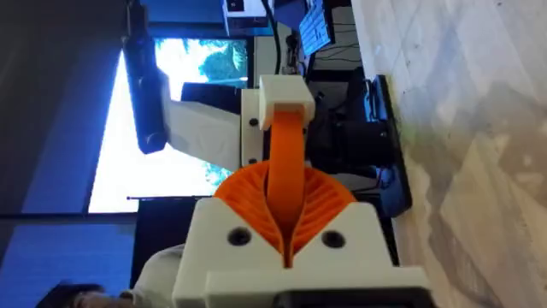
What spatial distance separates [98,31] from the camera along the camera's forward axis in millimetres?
2090

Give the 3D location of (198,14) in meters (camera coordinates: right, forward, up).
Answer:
(-0.499, 1.985, 0.859)

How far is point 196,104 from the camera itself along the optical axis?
12.68 inches

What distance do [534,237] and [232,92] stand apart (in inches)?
10.98

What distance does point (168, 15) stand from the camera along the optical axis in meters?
2.004

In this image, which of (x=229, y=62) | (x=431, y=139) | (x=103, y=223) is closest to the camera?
(x=431, y=139)

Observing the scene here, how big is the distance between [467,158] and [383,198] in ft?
0.556

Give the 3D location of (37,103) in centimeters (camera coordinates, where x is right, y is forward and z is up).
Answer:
(-140.9, 183.3, 27.2)

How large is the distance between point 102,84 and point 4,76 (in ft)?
1.754

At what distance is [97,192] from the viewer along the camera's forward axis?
1.789 m

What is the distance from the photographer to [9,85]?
6.038 feet

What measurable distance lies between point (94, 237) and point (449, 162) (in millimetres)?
1607

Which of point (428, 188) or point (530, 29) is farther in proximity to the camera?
point (428, 188)

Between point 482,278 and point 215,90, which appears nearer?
point 482,278

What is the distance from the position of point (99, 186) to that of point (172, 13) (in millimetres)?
1165

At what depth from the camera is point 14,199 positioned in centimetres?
156.1

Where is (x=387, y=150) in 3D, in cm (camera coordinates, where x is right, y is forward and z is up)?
(13.8, 39.1, -0.1)

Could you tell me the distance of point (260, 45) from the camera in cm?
186.3

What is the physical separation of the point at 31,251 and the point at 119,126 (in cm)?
87.9

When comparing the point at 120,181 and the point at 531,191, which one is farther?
the point at 120,181

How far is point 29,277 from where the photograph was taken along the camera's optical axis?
1377 millimetres

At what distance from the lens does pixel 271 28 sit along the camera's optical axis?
1434 mm

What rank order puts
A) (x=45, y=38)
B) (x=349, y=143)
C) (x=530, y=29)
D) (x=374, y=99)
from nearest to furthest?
(x=530, y=29)
(x=349, y=143)
(x=374, y=99)
(x=45, y=38)
